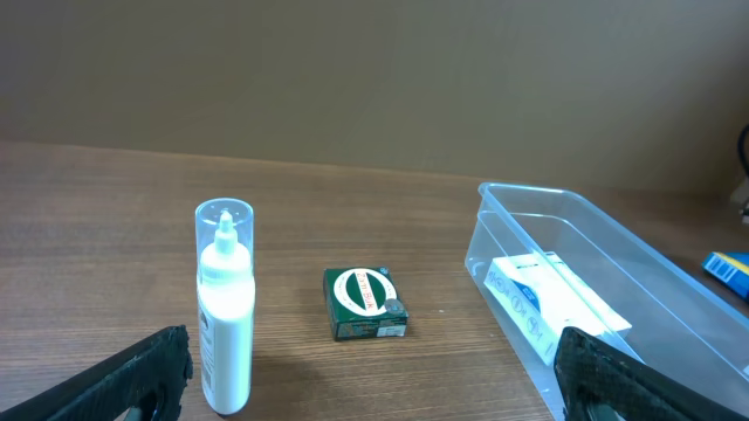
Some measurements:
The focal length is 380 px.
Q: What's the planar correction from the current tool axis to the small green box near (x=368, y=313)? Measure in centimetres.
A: The gripper should go 0.7 centimetres to the left and 14.2 centimetres down.
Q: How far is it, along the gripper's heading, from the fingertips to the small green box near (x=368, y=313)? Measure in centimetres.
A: 17.4 centimetres along the approach axis.
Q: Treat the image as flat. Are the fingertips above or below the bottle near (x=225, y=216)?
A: In the image, the fingertips are below the bottle near (x=225, y=216).
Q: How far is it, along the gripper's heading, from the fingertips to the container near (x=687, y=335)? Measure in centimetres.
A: 16.0 centimetres along the approach axis.
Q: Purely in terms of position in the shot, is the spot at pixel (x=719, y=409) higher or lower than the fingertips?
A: The spot at pixel (x=719, y=409) is lower in the shot.
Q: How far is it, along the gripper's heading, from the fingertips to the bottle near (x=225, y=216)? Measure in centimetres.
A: 10.8 centimetres along the approach axis.
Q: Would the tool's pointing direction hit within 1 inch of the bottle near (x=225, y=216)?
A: Nope
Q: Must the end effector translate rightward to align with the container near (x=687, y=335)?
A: Yep
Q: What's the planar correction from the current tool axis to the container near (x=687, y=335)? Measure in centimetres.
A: Aligning the claw with the container near (x=687, y=335) in the end effector's frame takes 25.3 centimetres to the right and 15.3 centimetres down.
